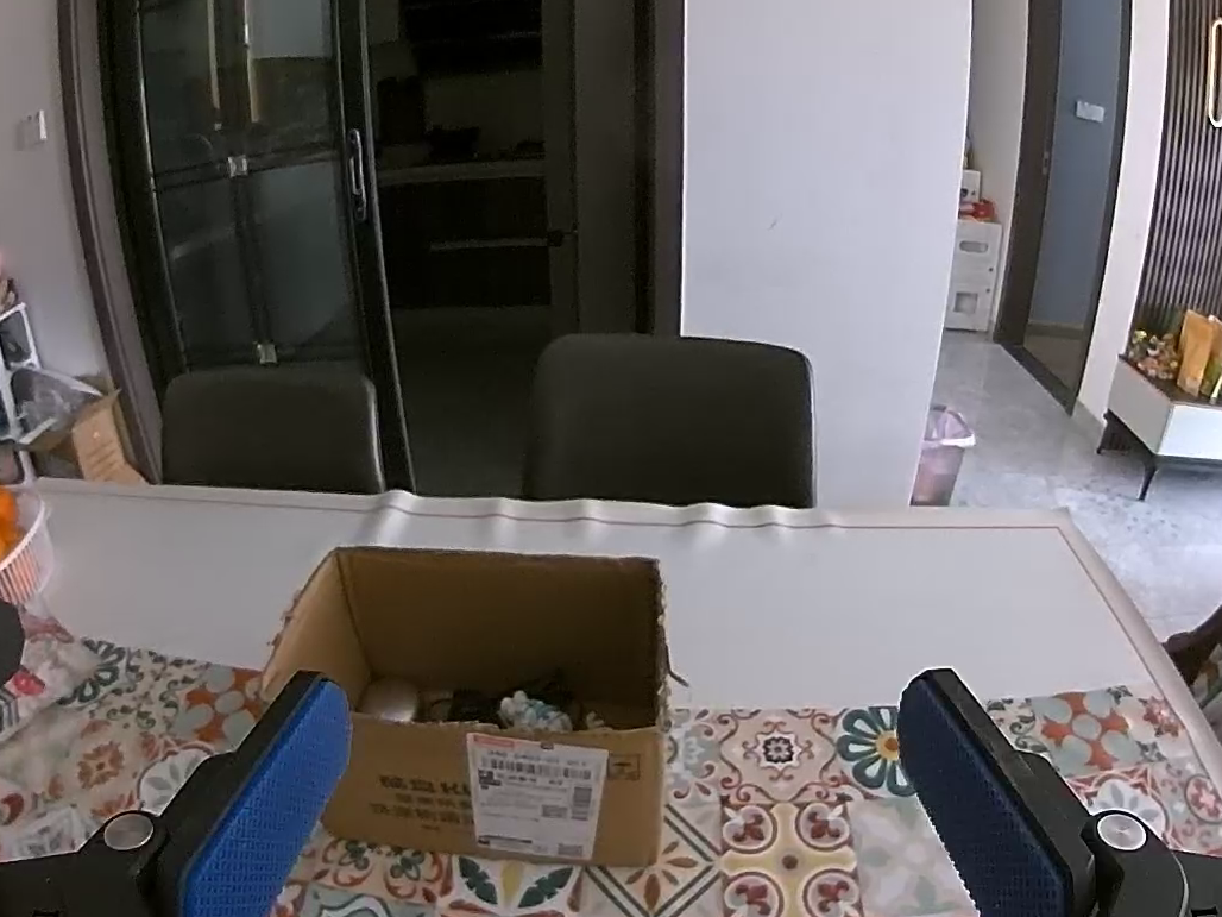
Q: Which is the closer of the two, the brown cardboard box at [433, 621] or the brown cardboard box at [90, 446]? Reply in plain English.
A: the brown cardboard box at [433, 621]
